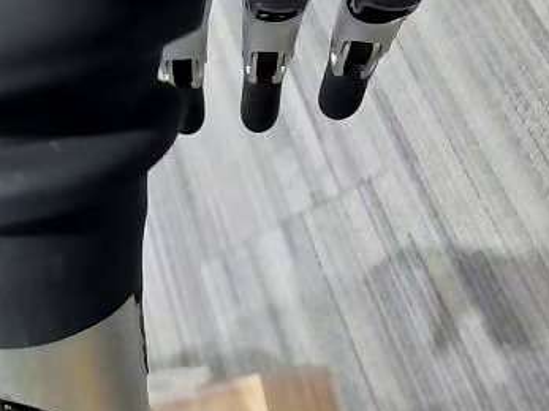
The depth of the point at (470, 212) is 60.7 cm.
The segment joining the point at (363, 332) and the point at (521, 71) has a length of 35.5 cm.
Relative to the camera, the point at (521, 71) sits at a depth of 62.3 cm.
